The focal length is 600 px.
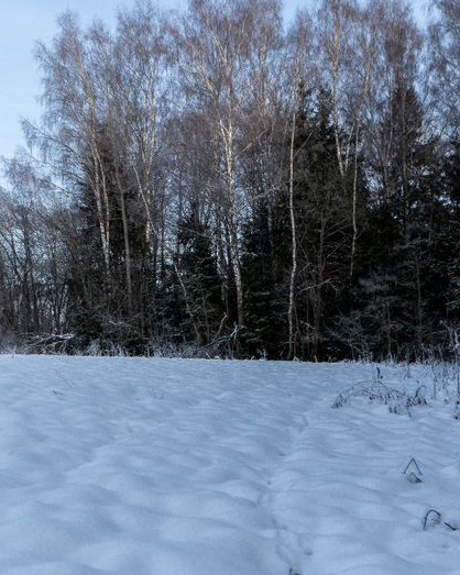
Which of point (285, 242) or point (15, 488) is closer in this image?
point (15, 488)

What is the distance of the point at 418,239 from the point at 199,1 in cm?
978

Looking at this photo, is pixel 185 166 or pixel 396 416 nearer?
pixel 396 416

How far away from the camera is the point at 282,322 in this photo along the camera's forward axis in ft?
62.7

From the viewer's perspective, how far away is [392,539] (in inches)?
117

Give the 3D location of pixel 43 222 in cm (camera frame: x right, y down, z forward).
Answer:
(-687, -239, 2158)

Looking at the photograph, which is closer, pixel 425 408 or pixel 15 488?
pixel 15 488

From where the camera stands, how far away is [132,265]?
755 inches

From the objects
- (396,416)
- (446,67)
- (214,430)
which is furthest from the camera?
(446,67)

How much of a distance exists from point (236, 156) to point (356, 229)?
4583 millimetres

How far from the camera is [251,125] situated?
58.9 feet

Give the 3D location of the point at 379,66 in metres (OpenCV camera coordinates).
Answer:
(4.96, -7.40, 20.45)

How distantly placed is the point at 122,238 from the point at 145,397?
13942 millimetres

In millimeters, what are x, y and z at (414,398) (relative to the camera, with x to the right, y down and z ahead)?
(2226, 1351, 7329)

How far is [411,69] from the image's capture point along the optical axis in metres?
20.4

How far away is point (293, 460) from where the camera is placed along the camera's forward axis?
445 centimetres

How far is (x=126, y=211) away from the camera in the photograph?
19.7 m

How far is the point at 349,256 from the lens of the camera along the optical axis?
1963 cm

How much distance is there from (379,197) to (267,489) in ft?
60.7

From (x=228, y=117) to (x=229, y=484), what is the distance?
15.4 metres

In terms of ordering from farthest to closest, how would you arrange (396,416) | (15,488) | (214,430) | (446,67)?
(446,67), (396,416), (214,430), (15,488)

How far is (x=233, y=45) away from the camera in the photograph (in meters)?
17.9

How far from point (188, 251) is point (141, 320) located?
2.86 meters
